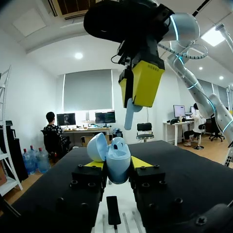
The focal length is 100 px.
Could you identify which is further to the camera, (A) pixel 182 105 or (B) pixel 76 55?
(A) pixel 182 105

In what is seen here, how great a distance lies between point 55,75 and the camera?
277.5 cm

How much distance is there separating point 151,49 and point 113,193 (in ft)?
0.969

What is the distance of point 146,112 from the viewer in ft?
9.792

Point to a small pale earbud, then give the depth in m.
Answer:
[129,114], 0.098 m

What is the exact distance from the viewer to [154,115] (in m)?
2.877

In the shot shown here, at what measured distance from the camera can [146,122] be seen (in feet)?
9.733

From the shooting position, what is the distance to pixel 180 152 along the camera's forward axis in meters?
0.421

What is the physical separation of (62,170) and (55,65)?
2844 millimetres

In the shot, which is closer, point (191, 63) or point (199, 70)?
point (191, 63)

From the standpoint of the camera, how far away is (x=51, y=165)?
1701 mm

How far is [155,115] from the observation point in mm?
2872

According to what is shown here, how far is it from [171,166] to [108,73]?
3107 mm

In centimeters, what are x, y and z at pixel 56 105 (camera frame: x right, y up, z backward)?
(-191.8, 35.7, -286.4)

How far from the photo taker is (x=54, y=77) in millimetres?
2728

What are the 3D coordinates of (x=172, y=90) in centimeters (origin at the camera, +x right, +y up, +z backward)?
(180.4, 84.8, -287.7)

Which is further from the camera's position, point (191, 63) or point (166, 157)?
point (191, 63)

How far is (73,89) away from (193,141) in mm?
4156
